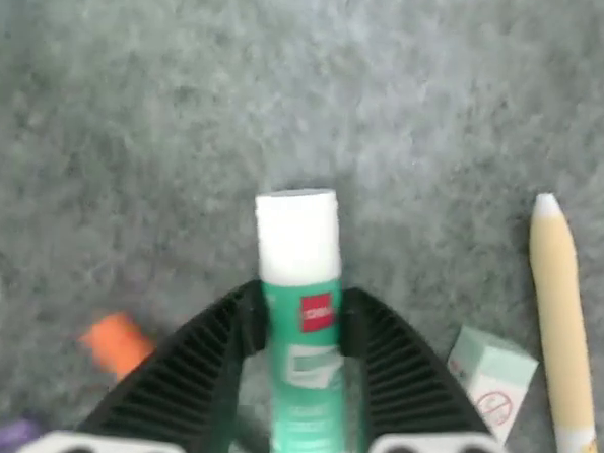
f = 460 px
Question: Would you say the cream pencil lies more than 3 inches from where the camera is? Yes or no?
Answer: yes

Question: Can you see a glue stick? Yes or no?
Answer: yes

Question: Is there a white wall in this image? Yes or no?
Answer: no

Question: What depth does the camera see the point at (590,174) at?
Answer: roughly 4.9 inches

